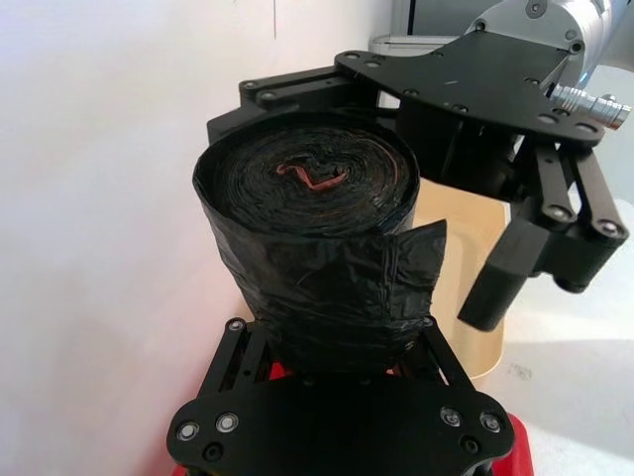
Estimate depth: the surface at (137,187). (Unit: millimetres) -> Roughly 267 millimetres.
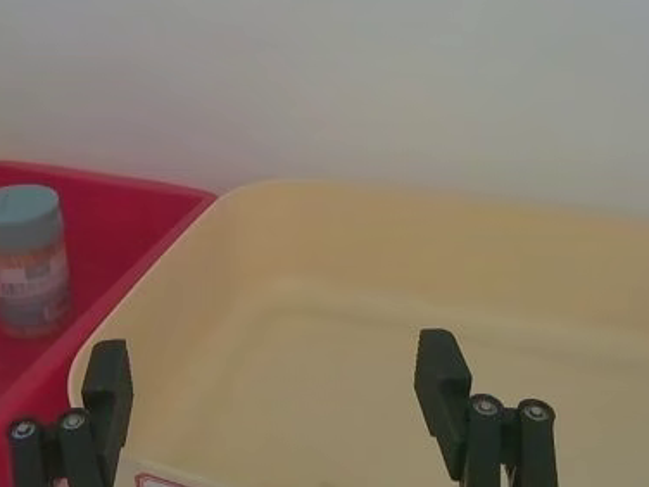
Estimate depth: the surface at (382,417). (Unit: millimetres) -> Roughly 344 millimetres.
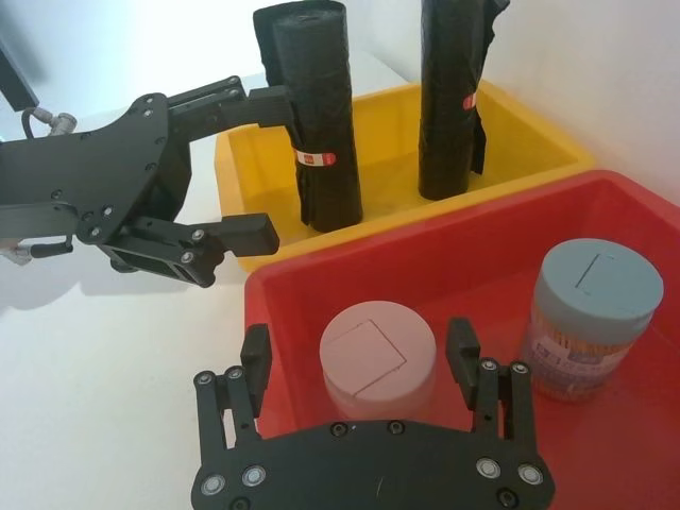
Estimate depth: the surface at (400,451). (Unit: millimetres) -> Roughly 110 millimetres.
